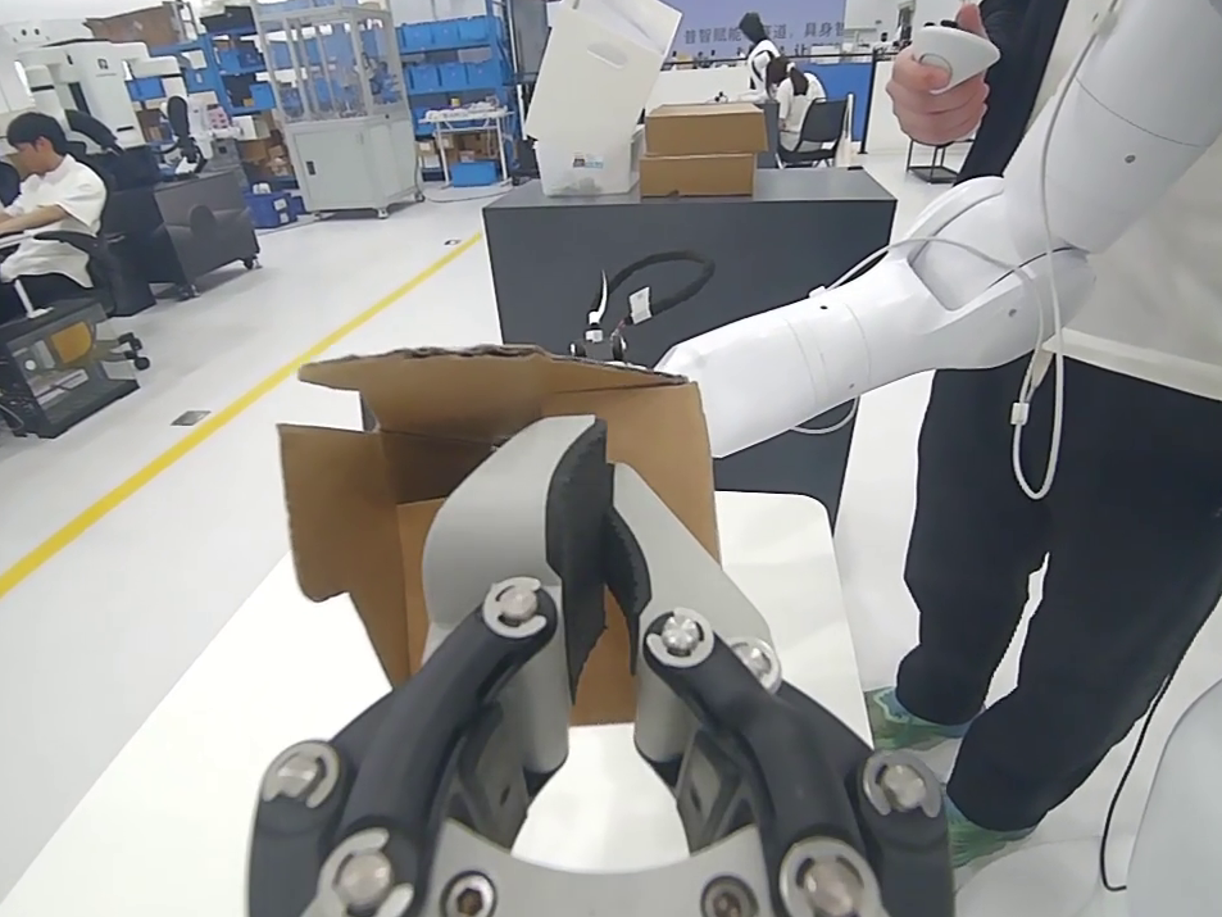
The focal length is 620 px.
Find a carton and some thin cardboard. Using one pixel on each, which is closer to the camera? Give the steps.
Carton: at (364, 494), depth ≈ 14.9 cm
Thin cardboard: at (728, 127), depth ≈ 105.6 cm
Comparison: 14.9 < 105.6
Answer: carton
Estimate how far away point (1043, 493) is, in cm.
67.5
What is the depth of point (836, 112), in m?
4.459
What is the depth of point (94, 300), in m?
2.561
